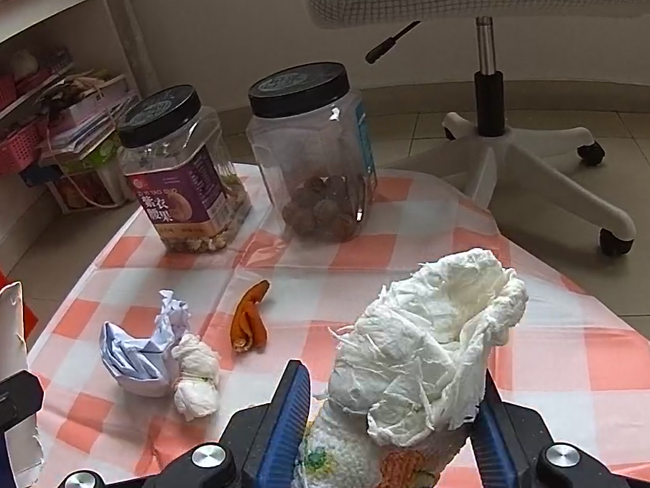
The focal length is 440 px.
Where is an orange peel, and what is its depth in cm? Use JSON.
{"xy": [251, 315], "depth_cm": 35.4}
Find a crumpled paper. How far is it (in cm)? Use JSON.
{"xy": [136, 354], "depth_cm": 28.5}
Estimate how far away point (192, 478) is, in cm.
6.8
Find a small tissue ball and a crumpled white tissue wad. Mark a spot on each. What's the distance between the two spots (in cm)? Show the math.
Small tissue ball: at (194, 377), depth ≈ 30.5 cm
Crumpled white tissue wad: at (424, 361), depth ≈ 9.2 cm
Offset across the image ≈ 16.8 cm
Depth offset = 30.5 − 9.2 = 21.3 cm
Straight-line distance = √(offset across the image² + depth offset²) = √(16.8² + 21.3²) = 27.1 cm
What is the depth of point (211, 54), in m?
1.171
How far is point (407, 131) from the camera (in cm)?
117.1
